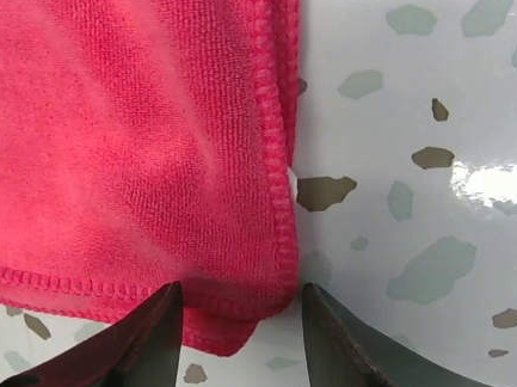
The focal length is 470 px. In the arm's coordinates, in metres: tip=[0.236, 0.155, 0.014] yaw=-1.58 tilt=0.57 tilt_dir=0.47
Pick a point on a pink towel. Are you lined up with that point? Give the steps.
Pink towel: pixel (75, 109)
Where the gripper would land: (243, 291)
Error right in the picture ≈ -0.053 m
Error up in the picture ≈ 0.056 m
Picture right, in the arm's axes = (cos(yaw), sin(yaw)) = (cos(-1.58), sin(-1.58)) = (-0.009, -1.000)
Picture up, in the arm's axes = (-sin(yaw), cos(yaw)) = (1.000, -0.009)
Move = error right * picture right + error up * picture up = -0.053 * (-0.009, -1.000) + 0.056 * (1.000, -0.009) = (0.056, 0.052) m
Target = tip + move = (0.236, 0.155) + (0.056, 0.052) = (0.292, 0.207) m
Length of the move = sqrt(0.056^2 + 0.052^2) = 0.076 m
Lined up (within 0.02 m)? 0.076 >= 0.02, so no
